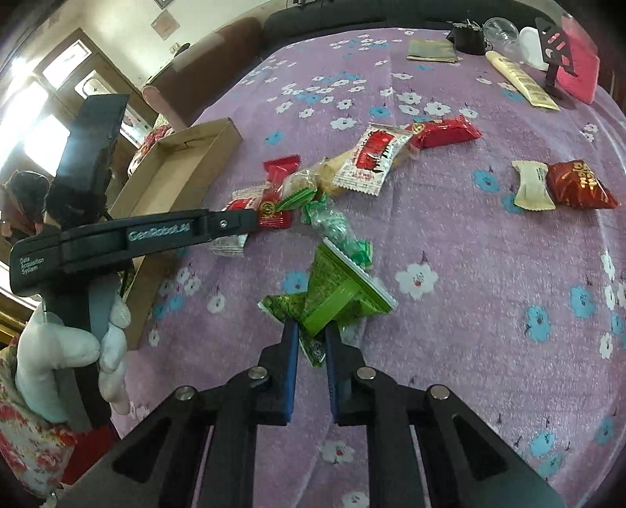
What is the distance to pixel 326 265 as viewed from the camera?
132 millimetres

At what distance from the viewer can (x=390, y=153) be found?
15.4cm

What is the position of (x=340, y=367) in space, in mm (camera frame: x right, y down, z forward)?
(12, 39, 85)

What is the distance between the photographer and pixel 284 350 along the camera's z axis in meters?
0.096

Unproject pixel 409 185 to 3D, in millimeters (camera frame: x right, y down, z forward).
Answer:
(74, -59, 162)

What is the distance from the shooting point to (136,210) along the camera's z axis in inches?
12.55

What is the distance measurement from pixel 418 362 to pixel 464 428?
69 millimetres

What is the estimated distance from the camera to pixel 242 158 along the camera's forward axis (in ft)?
0.852

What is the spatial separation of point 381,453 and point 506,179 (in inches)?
7.70

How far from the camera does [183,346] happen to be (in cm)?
18.0

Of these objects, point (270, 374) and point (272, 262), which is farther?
point (272, 262)

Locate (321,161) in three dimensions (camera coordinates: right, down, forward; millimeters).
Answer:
(10, -90, 199)

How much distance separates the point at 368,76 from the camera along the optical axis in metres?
0.247

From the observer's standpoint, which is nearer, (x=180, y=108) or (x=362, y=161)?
(x=362, y=161)

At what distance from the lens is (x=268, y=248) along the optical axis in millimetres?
187

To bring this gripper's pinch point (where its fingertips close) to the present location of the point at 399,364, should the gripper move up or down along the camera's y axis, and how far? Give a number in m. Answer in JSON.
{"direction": "down", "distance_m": 0.019}

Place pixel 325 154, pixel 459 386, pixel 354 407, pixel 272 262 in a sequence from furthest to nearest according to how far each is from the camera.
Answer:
pixel 325 154 → pixel 272 262 → pixel 459 386 → pixel 354 407

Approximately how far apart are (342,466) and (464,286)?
5.08 inches

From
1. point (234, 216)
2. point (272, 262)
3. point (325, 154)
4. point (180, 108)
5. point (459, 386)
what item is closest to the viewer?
point (459, 386)

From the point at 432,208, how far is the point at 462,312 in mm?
74

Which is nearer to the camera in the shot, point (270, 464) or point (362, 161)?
point (270, 464)

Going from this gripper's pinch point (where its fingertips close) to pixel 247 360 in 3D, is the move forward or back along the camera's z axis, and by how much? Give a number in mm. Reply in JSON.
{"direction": "forward", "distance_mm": 25}

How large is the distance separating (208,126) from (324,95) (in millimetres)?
162

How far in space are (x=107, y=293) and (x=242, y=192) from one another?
140mm

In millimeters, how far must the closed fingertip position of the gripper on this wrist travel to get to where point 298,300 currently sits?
19

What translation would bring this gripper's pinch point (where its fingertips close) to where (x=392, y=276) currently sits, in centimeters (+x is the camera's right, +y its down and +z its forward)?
(4.9, -2.9, 1.3)

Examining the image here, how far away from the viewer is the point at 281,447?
0.395ft
